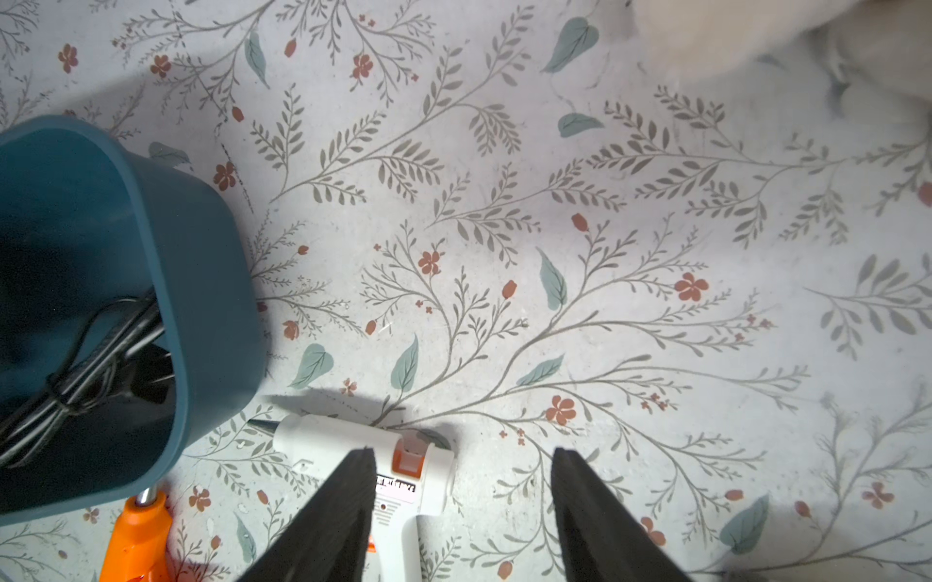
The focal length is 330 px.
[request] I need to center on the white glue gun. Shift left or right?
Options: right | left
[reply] left
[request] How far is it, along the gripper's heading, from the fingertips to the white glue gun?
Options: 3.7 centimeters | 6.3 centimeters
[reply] 6.3 centimeters
